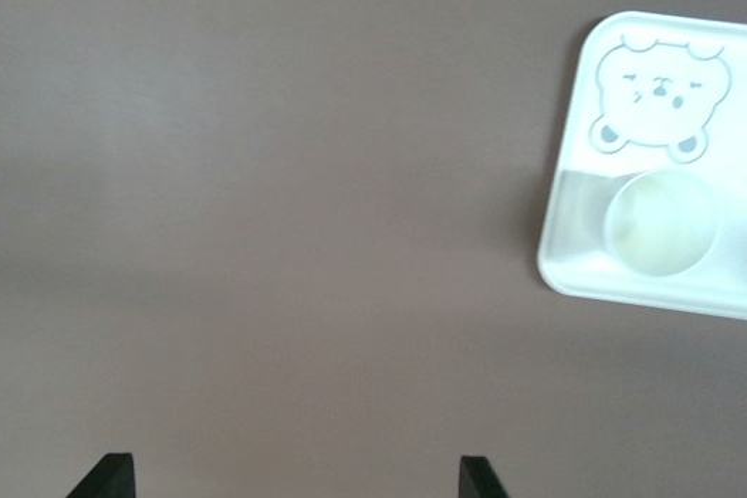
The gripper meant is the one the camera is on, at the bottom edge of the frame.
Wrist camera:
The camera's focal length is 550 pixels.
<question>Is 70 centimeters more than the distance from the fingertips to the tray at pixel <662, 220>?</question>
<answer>Yes.</answer>
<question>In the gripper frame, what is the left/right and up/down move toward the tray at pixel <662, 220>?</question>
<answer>27.6 centimeters right / 8.3 centimeters up.</answer>
